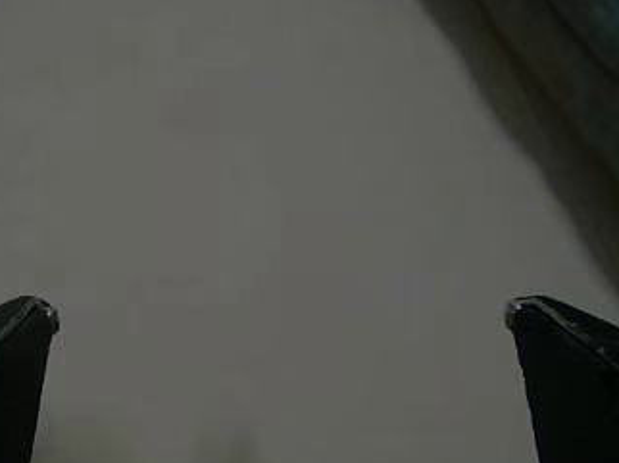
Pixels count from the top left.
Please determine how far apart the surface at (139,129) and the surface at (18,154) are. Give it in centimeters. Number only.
6.4

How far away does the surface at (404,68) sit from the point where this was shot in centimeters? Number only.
41.3

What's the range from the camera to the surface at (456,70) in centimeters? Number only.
41.1

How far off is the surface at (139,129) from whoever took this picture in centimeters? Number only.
39.5

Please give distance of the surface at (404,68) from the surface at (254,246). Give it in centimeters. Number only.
13.0

